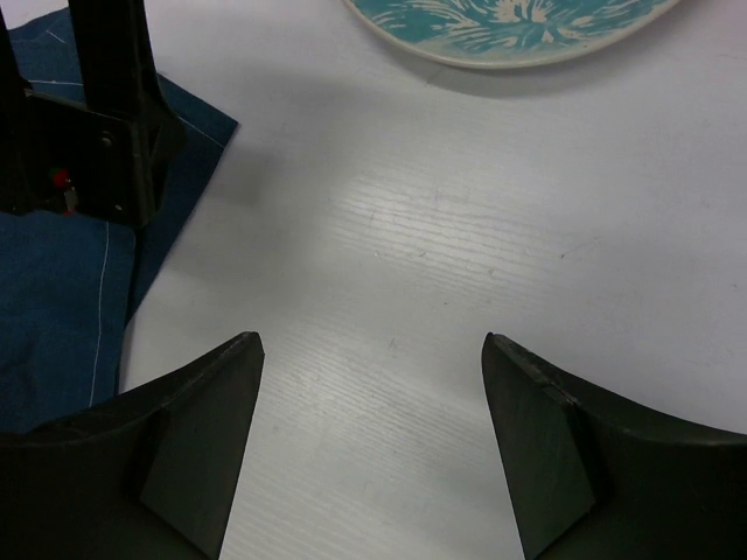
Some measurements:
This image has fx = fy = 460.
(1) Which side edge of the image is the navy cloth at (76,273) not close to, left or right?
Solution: right
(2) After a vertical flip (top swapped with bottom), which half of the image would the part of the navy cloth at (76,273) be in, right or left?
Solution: left
